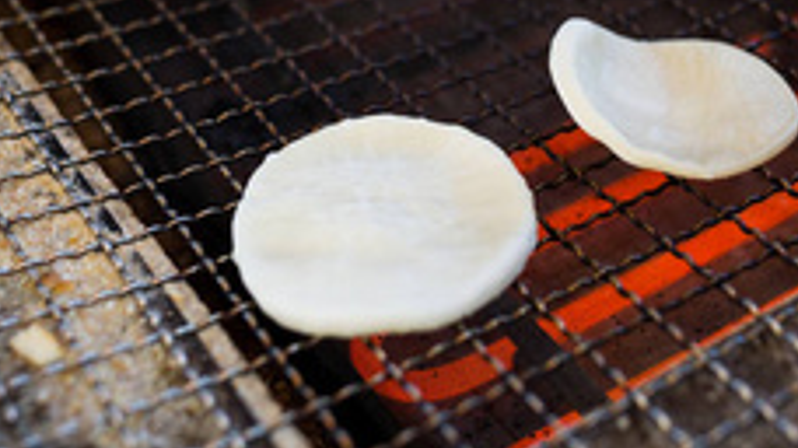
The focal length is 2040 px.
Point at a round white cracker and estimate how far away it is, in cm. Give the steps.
Position in the image: (383, 229)
Endpoints: (236, 246), (533, 208)
Span in the image = sqrt((533 - 236)**2 + (246 - 208)**2) = 299 px
Actual span ~ 8.9 cm
Depth = focal length * actual span / span in the image = 2040 * 8.9 / 299 = 60.7 cm
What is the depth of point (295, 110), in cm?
67.1
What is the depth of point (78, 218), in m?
0.619
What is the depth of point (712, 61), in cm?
66.0
